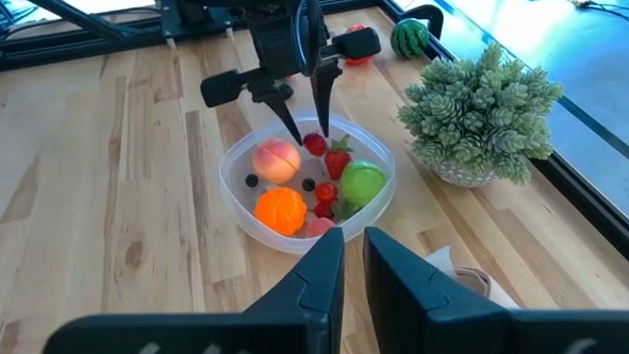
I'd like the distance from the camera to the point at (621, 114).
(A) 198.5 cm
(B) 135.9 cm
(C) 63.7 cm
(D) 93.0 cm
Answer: A
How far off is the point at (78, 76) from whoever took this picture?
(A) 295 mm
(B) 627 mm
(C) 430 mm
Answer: B
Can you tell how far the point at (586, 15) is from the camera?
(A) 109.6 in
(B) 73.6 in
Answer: A
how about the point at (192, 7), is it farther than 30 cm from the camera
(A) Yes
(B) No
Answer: A
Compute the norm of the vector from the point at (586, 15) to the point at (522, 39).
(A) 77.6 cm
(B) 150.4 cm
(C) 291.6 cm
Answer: A
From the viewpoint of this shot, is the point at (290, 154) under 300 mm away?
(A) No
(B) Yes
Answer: A
